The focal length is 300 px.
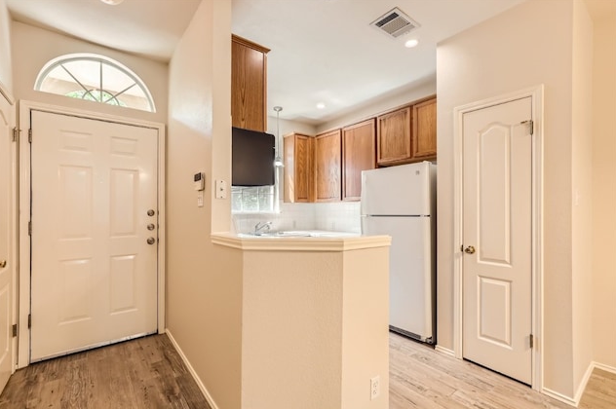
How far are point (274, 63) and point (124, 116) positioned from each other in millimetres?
1520

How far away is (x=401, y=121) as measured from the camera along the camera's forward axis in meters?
3.42

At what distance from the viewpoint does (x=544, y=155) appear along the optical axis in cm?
208

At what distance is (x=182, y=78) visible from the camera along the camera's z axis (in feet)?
8.49

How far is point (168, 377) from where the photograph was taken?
2.21m

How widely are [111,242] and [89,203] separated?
1.31 feet

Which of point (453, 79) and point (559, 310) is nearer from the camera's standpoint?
point (559, 310)

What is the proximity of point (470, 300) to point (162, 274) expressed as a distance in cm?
281

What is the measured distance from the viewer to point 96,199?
2.68 meters

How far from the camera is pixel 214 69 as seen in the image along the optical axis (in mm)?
1985

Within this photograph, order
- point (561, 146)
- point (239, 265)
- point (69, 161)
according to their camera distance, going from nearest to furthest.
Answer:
point (239, 265) → point (561, 146) → point (69, 161)

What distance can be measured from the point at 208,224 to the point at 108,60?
2036mm

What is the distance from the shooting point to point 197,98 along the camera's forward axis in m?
2.25

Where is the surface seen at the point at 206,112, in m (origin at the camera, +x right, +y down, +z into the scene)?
(-0.70, -0.63, 2.07)

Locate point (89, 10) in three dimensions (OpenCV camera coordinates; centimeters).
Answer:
(-162, -144, 222)

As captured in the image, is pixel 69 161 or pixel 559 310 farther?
pixel 69 161

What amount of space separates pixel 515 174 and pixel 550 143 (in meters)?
0.28

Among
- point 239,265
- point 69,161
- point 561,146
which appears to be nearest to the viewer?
point 239,265

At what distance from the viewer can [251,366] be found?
155 centimetres

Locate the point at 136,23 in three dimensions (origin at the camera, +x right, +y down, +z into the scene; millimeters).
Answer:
(-1360, -1437, 2391)

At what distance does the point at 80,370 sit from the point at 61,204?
132 cm

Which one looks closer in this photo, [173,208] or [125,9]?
[125,9]

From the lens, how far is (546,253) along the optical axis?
6.82 feet
